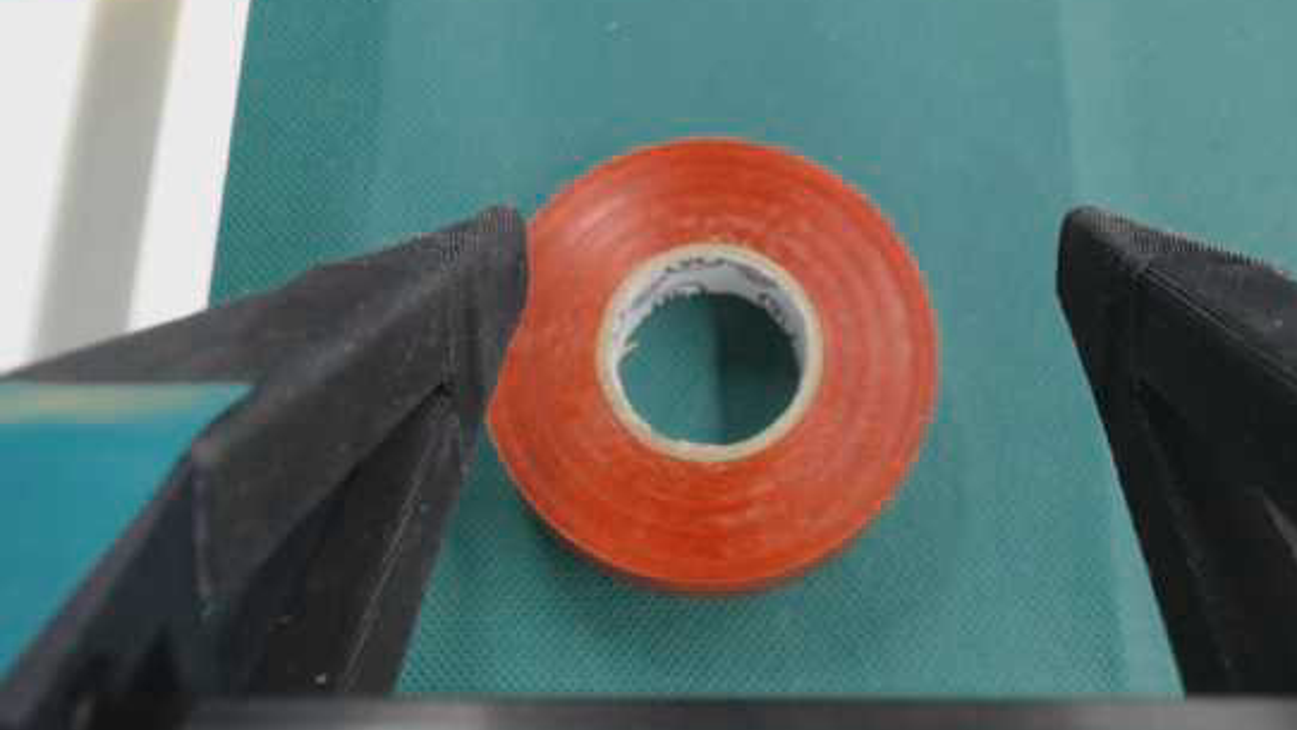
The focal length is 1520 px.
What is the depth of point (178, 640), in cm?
9.2
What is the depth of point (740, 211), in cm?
24.8
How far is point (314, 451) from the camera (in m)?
0.112
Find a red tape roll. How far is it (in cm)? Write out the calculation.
Pixel: (714, 216)
Edge pixels: (670, 589), (770, 148)
Span in the image = sqrt((770 - 670)**2 + (589 - 148)**2) = 452 px
Physical span ~ 7.2 cm
Depth = focal length * physical span / span in the image = 1520 * 7.2 / 452 = 24.2 cm
